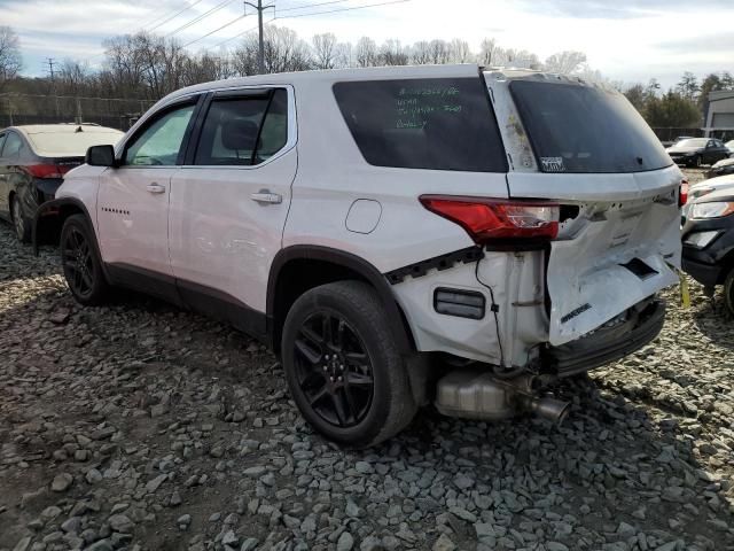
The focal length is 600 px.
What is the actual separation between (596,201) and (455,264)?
0.66 metres

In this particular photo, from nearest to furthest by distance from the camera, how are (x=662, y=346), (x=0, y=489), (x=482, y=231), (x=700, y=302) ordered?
(x=482, y=231) → (x=0, y=489) → (x=662, y=346) → (x=700, y=302)

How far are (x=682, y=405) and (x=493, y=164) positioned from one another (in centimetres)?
213

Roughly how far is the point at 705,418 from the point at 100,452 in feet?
11.0

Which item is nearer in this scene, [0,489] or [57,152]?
[0,489]

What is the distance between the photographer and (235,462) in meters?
3.03

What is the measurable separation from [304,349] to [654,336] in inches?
74.7

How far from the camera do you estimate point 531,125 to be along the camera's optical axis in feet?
8.24

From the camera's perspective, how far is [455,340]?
2537 mm

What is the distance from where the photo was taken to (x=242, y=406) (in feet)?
11.8

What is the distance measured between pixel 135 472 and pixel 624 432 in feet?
8.53

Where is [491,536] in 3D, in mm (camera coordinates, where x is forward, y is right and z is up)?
(2506, 520, -1091)

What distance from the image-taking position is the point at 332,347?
3074 millimetres

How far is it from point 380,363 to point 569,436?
48.9 inches

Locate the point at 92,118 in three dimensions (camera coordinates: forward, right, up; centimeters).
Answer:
(3341, -1531, 873)

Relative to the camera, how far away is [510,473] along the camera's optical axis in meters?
2.96

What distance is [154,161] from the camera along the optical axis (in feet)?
14.2

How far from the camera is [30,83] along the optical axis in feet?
172

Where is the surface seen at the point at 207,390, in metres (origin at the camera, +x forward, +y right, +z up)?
(3.79, -1.01, -0.73)

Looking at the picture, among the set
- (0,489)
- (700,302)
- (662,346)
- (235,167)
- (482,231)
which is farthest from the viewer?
(700,302)

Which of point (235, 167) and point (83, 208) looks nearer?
point (235, 167)

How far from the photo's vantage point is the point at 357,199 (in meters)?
2.83

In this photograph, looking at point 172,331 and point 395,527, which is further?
point 172,331
